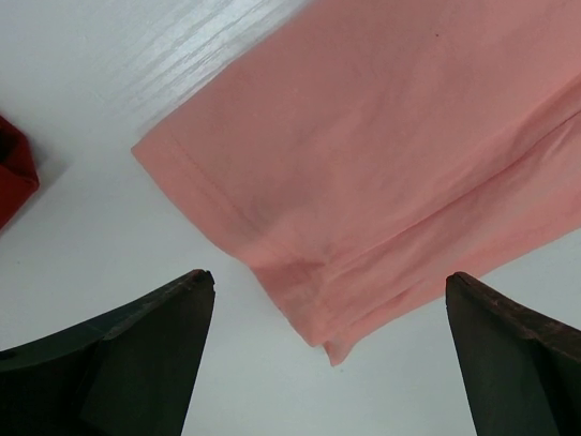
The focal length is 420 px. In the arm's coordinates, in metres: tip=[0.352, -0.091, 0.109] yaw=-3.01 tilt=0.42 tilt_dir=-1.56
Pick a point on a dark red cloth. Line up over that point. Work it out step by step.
Dark red cloth: pixel (19, 184)
Where the gripper would land: (326, 186)
Offset right in the image ≈ -0.147 m
Offset up in the image ≈ 0.012 m
Image right, in the arm's axes = (cos(yaw), sin(yaw)) = (cos(-3.01), sin(-3.01)) = (-0.991, -0.131)
Image up, in the arm's axes = (-sin(yaw), cos(yaw)) = (0.131, -0.991)
Move = offset right · image right + offset up · image up = -0.147 · (-0.991, -0.131) + 0.012 · (0.131, -0.991) = (0.147, 0.007) m
New position = tip + move = (0.352, -0.091) + (0.147, 0.007) = (0.499, -0.084) m
Length of the move = √(0.147² + 0.007²) = 0.147 m
Lined up already (within 0.02 m)? 0.147 ≥ 0.02, so no
